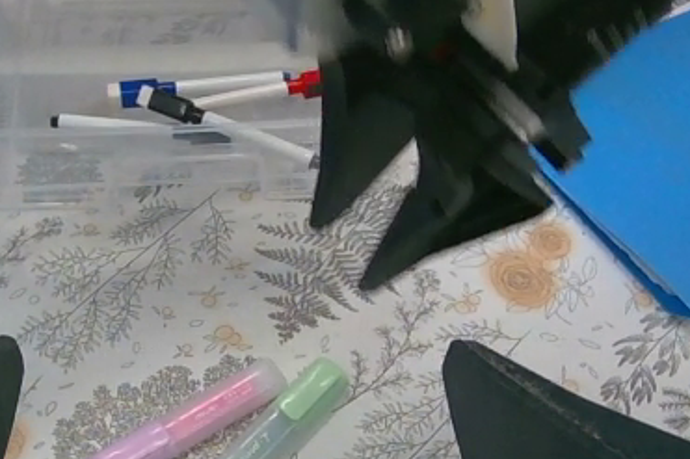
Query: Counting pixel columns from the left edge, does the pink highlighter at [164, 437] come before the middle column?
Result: yes
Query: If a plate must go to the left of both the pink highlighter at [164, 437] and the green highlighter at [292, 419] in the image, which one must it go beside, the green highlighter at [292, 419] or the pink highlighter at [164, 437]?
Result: the pink highlighter
